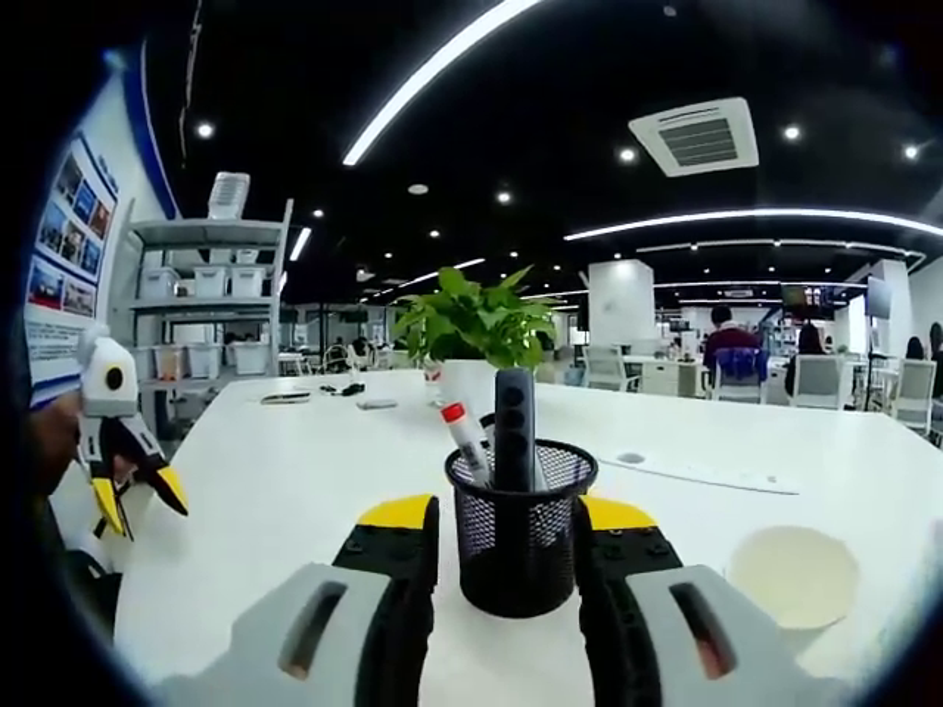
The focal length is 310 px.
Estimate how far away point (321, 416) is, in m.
0.646
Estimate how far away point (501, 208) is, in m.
3.818
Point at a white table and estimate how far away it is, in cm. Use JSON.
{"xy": [265, 501], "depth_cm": 24.3}
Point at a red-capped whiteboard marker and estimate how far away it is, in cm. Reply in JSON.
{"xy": [467, 439], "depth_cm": 18.7}
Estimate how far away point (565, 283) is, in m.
5.391
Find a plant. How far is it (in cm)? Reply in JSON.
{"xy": [472, 332], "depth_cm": 62.7}
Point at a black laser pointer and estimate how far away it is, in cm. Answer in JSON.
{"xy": [514, 427], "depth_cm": 18.8}
